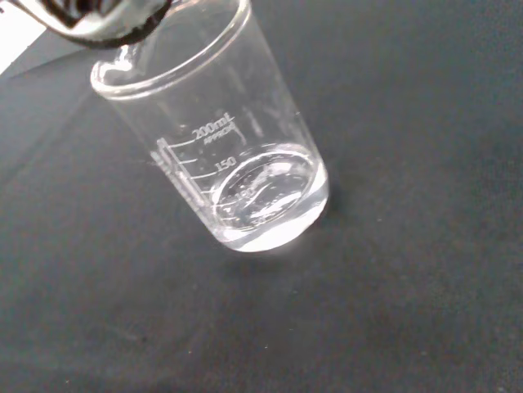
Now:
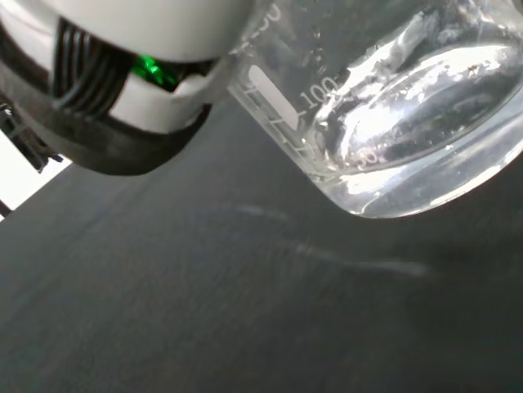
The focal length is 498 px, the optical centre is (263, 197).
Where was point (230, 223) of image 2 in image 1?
[141, 177]
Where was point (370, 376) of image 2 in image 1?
[229, 277]
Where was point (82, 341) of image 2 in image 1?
[36, 267]
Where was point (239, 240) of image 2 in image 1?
[149, 191]
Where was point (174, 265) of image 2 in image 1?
[101, 209]
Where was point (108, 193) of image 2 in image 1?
[26, 139]
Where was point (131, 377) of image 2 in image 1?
[81, 288]
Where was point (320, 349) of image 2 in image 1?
[203, 264]
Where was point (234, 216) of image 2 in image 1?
[144, 171]
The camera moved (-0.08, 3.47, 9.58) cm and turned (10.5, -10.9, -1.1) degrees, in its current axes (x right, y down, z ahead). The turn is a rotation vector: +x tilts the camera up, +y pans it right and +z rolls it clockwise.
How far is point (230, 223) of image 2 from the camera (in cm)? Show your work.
Same point in image 1: (141, 177)
Lens distortion: small
With the camera's turn undone = (141, 177) rotated by (-10.5, 10.9, 1.1) degrees = (237, 267)
Parallax in y = 267 − 223 = 44 px
Pixels from centre = 267 − 197 = 70 px
Depth = (focal length × move down − pixels from centre × move ahead) ÷ parallax = (498 × 3.47 − 70 × 9.58) ÷ 44 = (1728.06 − 670.6) ÷ 44 = 1057.46 ÷ 44 = 24.0 cm
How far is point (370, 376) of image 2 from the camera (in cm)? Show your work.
Same point in image 1: (229, 277)
Lens distortion: small
With the camera's turn undone = (229, 277) rotated by (-10.5, 10.9, 1.1) degrees = (322, 376)
Parallax in x = 322 − 370 = -48 px
Pixels from centre = 322 − 263 = 59 px
Depth = (focal length × move right − pixels from centre × move ahead) ÷ parallax = (498 × (-0.08) − 59 × 9.58) ÷ (-48) = (-39.84 − 565.22) ÷ (-48) = -605.06 ÷ (-48) = 12.6 cm
